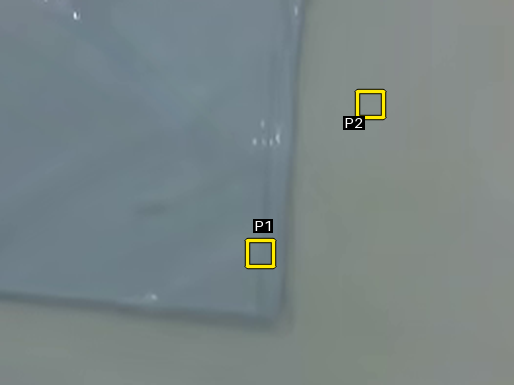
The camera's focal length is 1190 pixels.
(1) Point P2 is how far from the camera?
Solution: around 68.0 cm
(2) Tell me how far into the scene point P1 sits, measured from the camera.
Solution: around 62.1 cm
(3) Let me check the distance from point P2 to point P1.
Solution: around 11.6 cm
